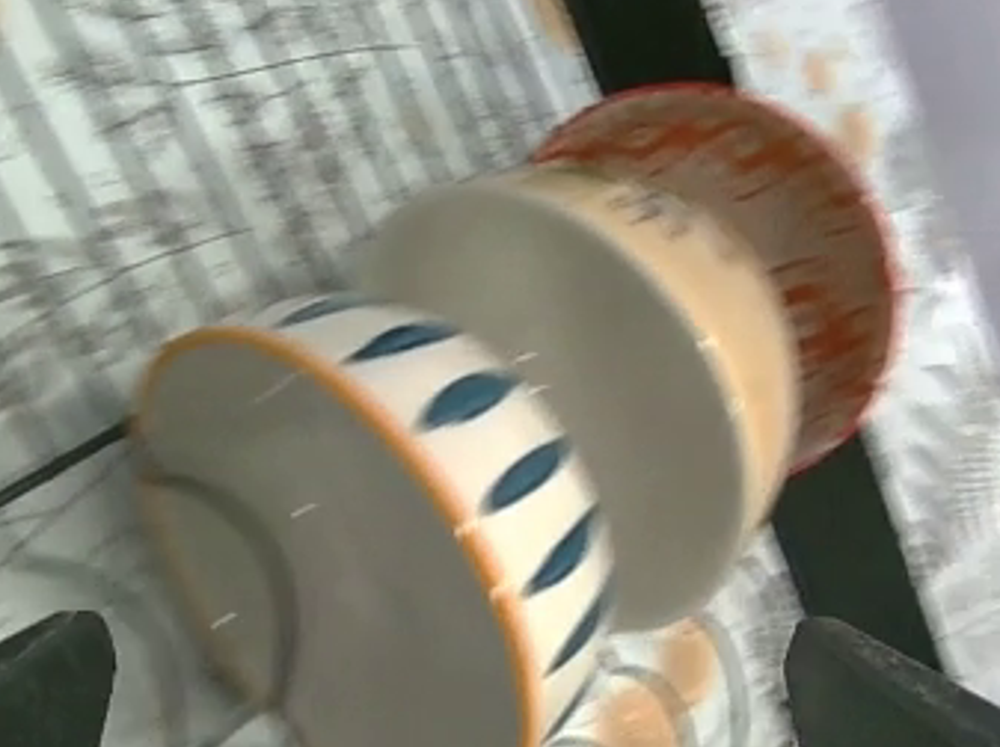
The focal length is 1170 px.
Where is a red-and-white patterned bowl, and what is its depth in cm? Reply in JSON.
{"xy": [722, 149], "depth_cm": 29.8}
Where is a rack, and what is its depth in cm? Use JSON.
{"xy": [259, 105], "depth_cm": 31.3}
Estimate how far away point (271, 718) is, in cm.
30.0
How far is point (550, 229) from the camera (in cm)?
23.9
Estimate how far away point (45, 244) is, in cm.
26.8
